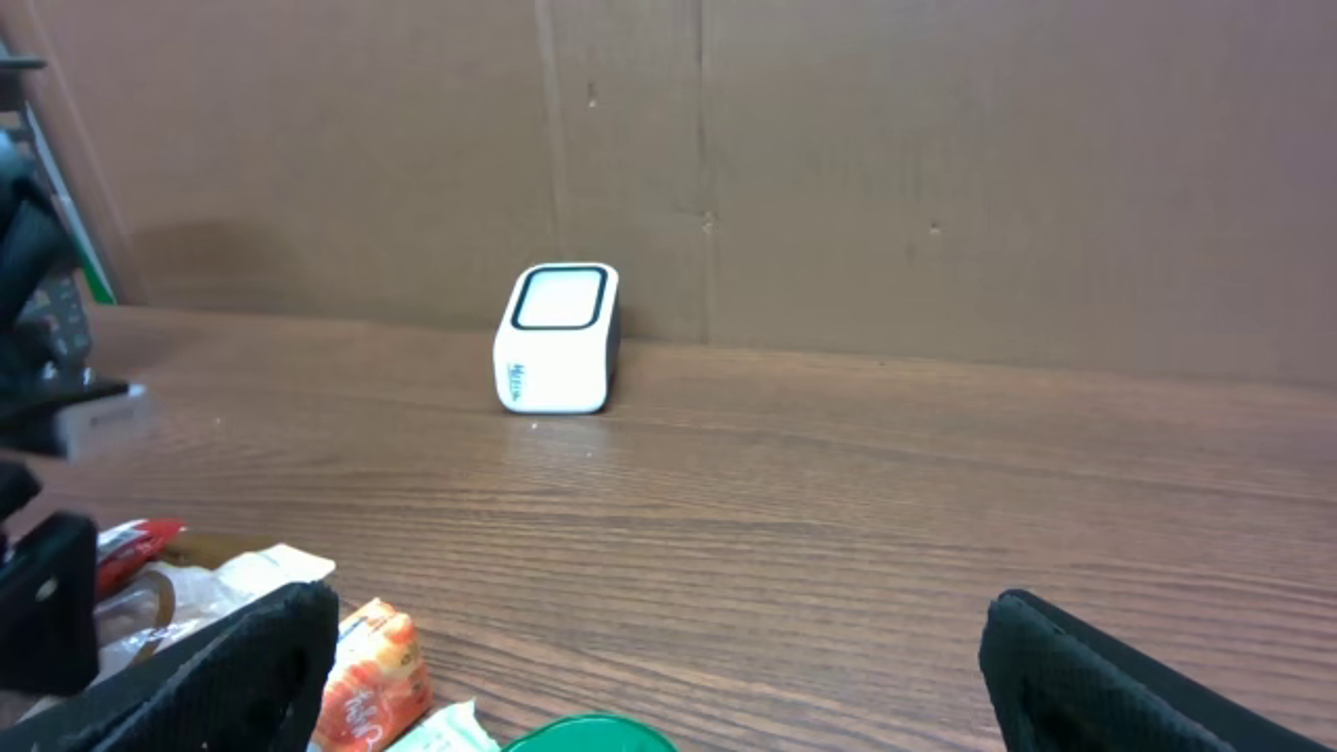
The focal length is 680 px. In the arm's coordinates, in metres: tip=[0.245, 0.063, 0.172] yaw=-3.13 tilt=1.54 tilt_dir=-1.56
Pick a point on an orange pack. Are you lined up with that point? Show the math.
Orange pack: pixel (379, 686)
Going straight down, the gripper lands: below the picture
Error right in the picture ~ -0.122 m
Error up in the picture ~ 0.116 m
Picture right, in the arm's axes = (cos(yaw), sin(yaw)) = (cos(-3.13), sin(-3.13)) = (-1.000, -0.012)
Picture up, in the arm's axes = (-sin(yaw), cos(yaw)) = (0.012, -1.000)
Move = error right * picture right + error up * picture up = -0.122 * (-1.000, -0.012) + 0.116 * (0.012, -1.000) = (0.123, -0.115) m
Goal = tip + move = (0.245, 0.063) + (0.123, -0.115) = (0.368, -0.052) m
Length of the move = sqrt(0.123**2 + (-0.115)**2) = 0.168 m
Lined up (within 0.02 m)? 0.168 >= 0.02, so no
